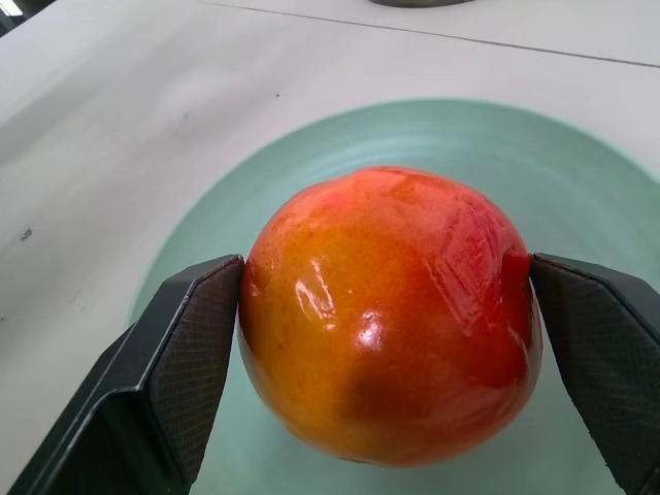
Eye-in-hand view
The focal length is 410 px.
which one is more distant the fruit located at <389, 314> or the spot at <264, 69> The spot at <264, 69> is more distant.
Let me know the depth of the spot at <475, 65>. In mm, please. Close to 238 millimetres.
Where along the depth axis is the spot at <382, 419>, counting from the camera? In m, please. Around 0.073 metres.
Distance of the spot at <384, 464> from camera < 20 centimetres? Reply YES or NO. YES
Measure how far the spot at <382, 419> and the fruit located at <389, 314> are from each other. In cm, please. Just about 1.9 centimetres.
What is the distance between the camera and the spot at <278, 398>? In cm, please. That's 8.4 centimetres.
